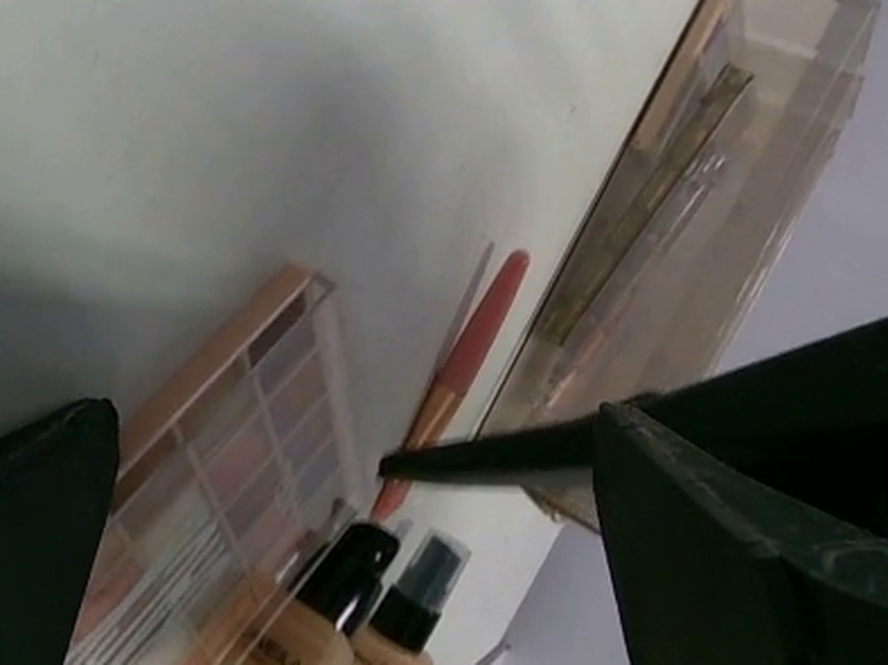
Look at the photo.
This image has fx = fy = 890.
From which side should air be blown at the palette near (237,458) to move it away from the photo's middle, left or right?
right
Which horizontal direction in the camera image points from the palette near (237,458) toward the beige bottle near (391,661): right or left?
right
